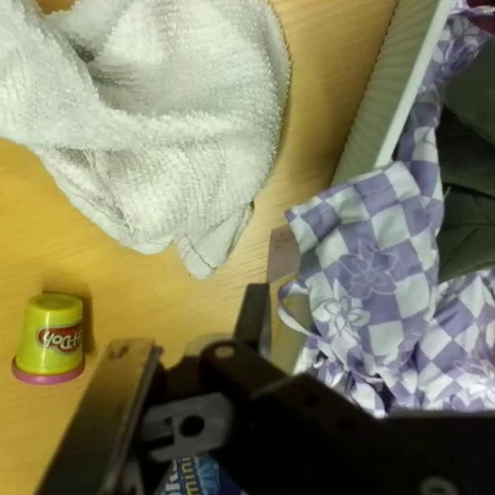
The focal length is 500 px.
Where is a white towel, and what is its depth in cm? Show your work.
Position in the image: (133, 86)
Edge pixels: (7, 139), (278, 139)
Size in pixels = 278 - 7 = 271 px
True size: about 14.8 cm
Depth = focal length * true size / size in pixels = 500 * 14.8 / 271 = 27.3 cm
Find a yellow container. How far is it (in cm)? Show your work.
Position in the image: (48, 361)
Edge pixels: (48, 293), (48, 383)
Size in pixels = 383 - 293 = 90 px
True size: about 6.6 cm
Depth = focal length * true size / size in pixels = 500 * 6.6 / 90 = 36.7 cm
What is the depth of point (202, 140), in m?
0.286
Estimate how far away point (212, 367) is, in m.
0.107
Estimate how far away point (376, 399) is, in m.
0.255
